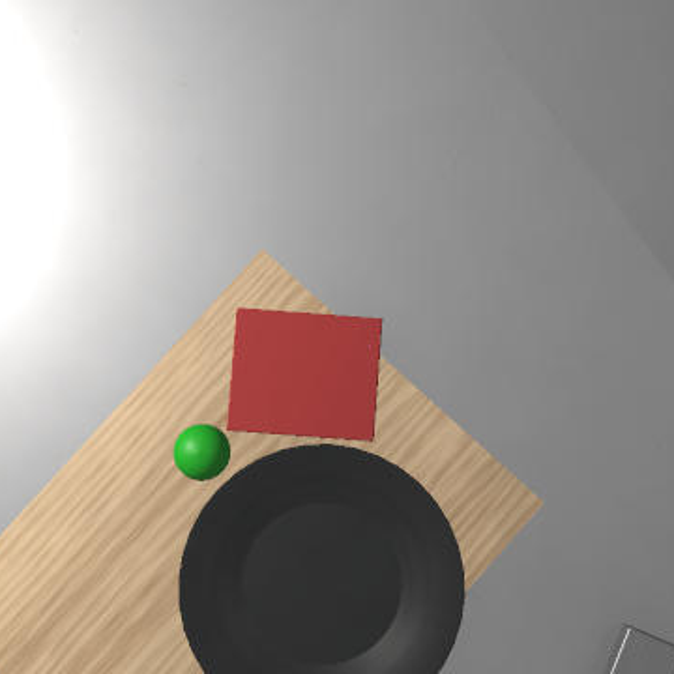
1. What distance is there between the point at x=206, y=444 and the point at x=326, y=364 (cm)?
10
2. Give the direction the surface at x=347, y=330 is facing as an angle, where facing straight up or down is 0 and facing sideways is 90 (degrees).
0
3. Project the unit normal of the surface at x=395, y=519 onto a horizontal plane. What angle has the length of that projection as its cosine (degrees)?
68
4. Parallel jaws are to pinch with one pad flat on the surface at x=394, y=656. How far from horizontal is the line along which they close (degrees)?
68
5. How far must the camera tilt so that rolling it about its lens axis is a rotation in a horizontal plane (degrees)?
4
